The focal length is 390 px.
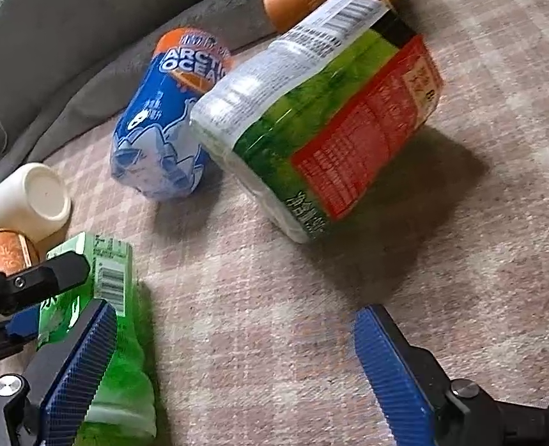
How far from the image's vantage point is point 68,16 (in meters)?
0.33

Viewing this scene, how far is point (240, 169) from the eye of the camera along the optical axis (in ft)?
0.48

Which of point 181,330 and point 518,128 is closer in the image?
point 518,128

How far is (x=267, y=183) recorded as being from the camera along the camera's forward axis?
5.57 inches

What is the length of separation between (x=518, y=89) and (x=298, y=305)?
0.16 m

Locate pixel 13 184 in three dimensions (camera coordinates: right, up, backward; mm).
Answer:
(-233, 33, -297)

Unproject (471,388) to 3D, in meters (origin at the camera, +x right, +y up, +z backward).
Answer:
(0.044, -0.037, -0.074)

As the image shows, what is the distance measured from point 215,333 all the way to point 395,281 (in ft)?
0.31

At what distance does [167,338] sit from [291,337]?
0.08 meters

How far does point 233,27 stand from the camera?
30.9 centimetres

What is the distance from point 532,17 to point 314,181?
0.20 m

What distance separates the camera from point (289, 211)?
0.15 meters

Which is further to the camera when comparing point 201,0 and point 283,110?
point 201,0

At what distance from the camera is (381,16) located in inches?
5.72

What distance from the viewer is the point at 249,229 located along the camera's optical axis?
224 millimetres

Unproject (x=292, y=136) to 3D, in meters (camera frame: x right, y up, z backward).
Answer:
(0.007, 0.031, -0.139)

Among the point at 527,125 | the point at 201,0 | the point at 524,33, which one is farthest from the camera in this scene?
the point at 201,0

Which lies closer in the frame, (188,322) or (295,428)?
(295,428)

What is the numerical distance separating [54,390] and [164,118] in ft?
0.62

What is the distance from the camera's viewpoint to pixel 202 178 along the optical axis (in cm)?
26.6

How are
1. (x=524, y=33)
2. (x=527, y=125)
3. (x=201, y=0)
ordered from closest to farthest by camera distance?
(x=527, y=125) → (x=524, y=33) → (x=201, y=0)

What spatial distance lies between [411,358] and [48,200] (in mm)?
336

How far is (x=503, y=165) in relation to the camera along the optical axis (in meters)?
0.16
